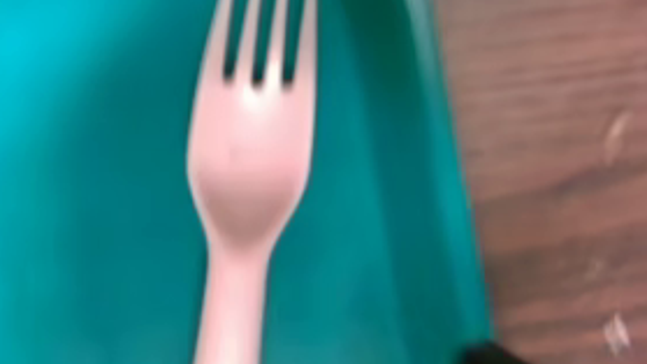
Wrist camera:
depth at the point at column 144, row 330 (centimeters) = 17
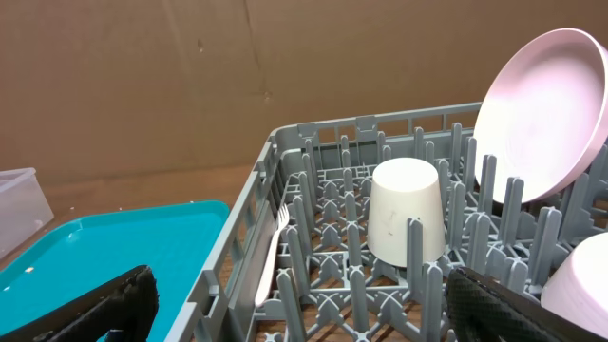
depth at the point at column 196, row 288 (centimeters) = 22
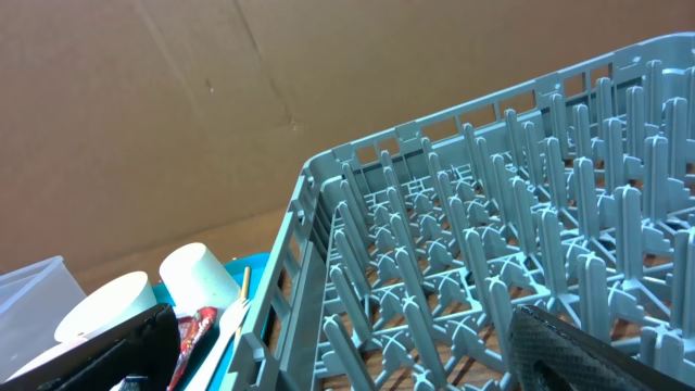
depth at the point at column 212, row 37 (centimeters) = 54
